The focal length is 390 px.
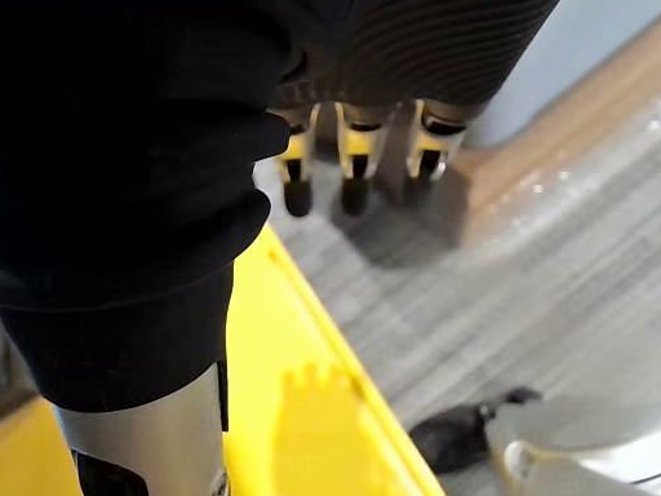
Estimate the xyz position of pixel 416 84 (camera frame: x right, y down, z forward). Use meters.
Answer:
(0.019, -0.037, 0.089)

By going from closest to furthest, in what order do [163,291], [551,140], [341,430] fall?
[163,291]
[341,430]
[551,140]

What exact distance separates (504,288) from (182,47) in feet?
1.94

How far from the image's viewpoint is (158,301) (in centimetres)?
6.6

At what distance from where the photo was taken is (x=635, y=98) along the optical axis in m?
0.58

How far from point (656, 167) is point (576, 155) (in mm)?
111

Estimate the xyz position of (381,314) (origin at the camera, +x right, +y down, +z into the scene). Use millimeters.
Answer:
(76, 100, 591)

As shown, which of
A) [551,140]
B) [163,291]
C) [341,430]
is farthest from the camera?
[551,140]

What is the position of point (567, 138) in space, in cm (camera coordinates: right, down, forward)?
(31.4, -14.5, 54.3)

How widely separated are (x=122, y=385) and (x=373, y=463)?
1.023 feet

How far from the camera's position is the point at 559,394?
1.678ft

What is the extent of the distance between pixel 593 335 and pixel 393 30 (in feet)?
1.92

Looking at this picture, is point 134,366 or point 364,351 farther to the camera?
point 364,351

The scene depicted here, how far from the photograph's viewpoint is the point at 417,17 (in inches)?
2.73

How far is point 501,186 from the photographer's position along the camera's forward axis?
1.699 ft

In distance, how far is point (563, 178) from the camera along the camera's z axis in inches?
23.98

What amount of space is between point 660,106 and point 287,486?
739 millimetres

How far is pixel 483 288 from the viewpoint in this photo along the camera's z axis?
1.892ft

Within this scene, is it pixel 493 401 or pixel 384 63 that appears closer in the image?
pixel 384 63

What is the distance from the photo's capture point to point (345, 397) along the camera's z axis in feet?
1.15

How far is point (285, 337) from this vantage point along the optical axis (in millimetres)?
377

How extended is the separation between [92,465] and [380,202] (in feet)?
1.99
